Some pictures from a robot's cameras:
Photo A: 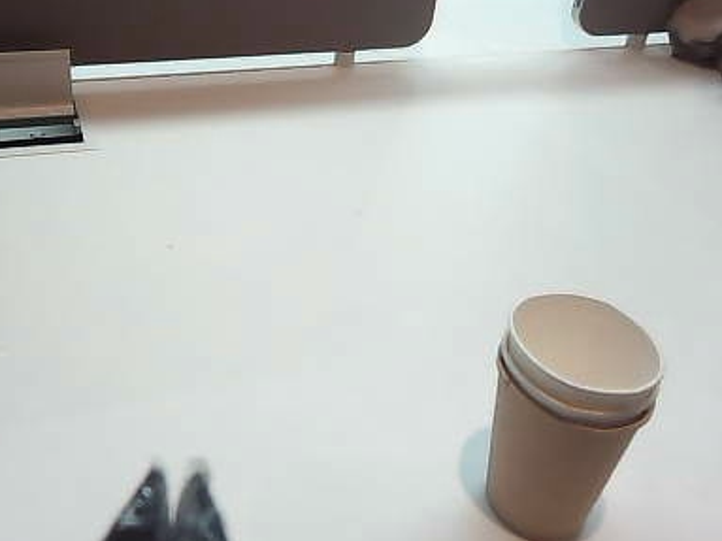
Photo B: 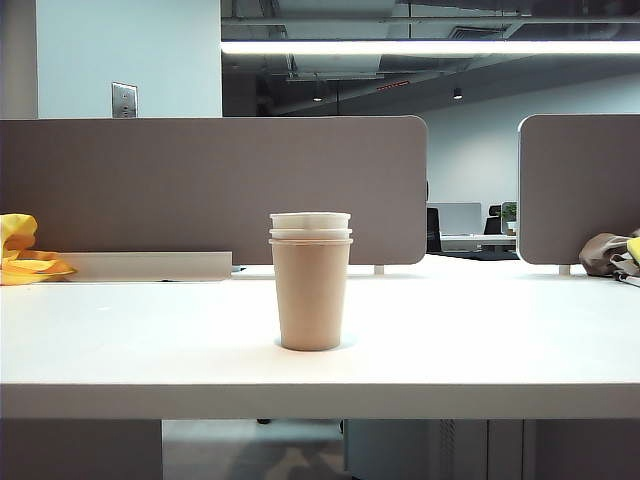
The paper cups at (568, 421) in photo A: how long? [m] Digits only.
0.131
